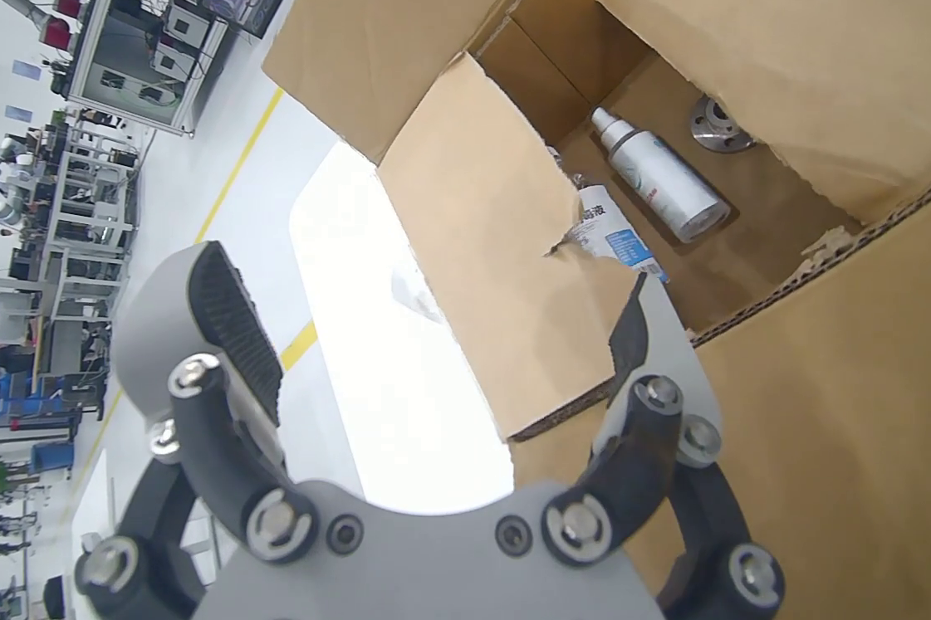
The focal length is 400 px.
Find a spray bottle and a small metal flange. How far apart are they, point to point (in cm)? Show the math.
Spray bottle: at (660, 178), depth: about 28.5 cm
Small metal flange: at (717, 126), depth: about 28.6 cm
Gap in the image plane: about 6.1 cm
Depth gap = 28.6 - 28.5 = 0.1 cm
Total distance = sqrt(gap in the image plane^2 + depth gap^2) = sqrt(6.1^2 + 0.1^2) = 6.1 cm
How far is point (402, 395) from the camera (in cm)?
49.5
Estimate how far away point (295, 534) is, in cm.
5.7
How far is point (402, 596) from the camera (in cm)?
5.2
